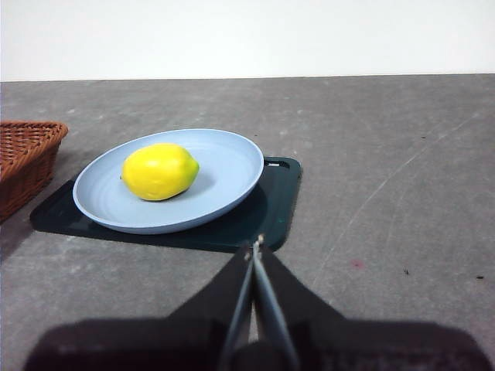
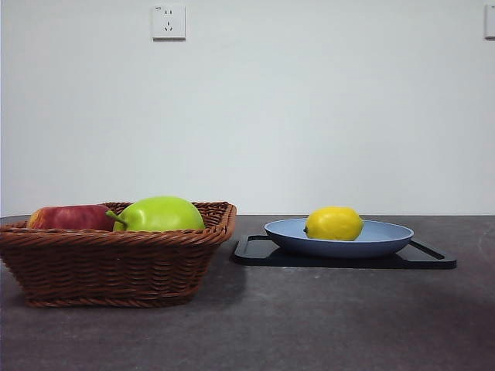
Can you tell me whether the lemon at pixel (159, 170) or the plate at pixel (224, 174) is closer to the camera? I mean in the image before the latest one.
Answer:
lemon
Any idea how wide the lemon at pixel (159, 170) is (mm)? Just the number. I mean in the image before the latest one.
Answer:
73
